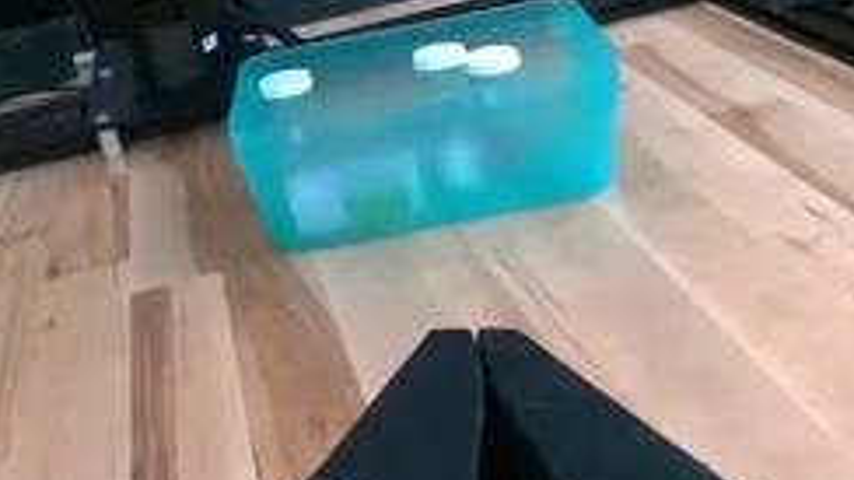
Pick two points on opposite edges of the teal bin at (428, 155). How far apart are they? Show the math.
Physical span ~ 17.6 cm
Opposite edges: (238, 162), (620, 87)
Span in the image = sqrt((620 - 238)**2 + (162 - 87)**2) = 389 px
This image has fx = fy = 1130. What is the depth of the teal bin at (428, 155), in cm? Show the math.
Depth = focal length * physical span / span in the image = 1130 * 17.6 / 389 = 51.1 cm
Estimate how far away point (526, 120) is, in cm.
51.1
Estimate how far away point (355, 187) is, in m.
0.52
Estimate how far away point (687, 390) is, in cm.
38.1
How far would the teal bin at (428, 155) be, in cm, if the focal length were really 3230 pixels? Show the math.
Depth = focal length * physical span / span in the image = 3230 * 17.6 / 389 = 146.1 cm
